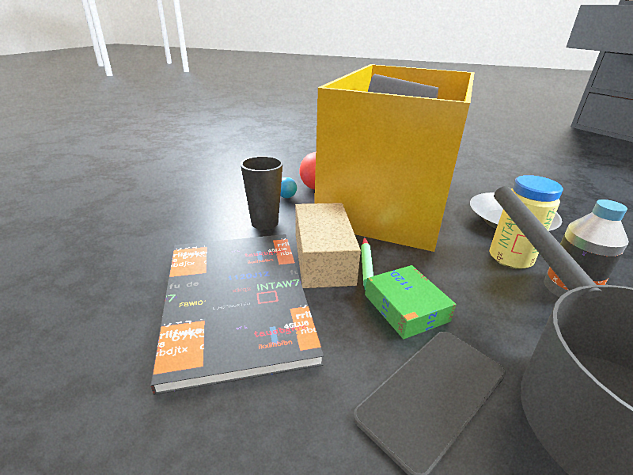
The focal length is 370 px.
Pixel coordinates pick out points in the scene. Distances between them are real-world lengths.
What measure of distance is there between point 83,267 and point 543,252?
578 millimetres

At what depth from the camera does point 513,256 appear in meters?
0.52

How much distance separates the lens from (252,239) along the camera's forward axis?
0.55 metres

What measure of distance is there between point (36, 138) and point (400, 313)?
1.07 metres

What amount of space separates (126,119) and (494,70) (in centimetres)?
231.0

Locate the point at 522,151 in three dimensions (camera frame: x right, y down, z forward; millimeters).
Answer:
(560, -233, 998)

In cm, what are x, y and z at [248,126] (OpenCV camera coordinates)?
(-20.8, -34.2, 113.1)

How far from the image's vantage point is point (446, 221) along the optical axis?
2.134ft

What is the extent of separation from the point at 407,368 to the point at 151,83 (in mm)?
1780

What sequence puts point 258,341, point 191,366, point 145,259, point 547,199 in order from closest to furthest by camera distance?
point 191,366 → point 258,341 → point 547,199 → point 145,259

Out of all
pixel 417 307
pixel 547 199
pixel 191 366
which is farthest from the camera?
pixel 547 199

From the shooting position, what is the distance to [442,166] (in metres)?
0.50

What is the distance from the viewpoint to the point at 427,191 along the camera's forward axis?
20.62 inches

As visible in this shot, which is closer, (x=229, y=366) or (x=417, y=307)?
(x=229, y=366)

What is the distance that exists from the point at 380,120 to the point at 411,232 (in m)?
0.17

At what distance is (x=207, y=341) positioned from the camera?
383 mm

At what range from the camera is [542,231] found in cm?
40.9

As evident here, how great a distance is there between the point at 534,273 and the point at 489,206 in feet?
0.64

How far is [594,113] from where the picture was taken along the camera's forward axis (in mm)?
1161

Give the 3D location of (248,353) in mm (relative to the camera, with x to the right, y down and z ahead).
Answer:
(-68, 117, 371)

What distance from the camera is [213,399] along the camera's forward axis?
34.3cm

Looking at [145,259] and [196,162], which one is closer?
[145,259]
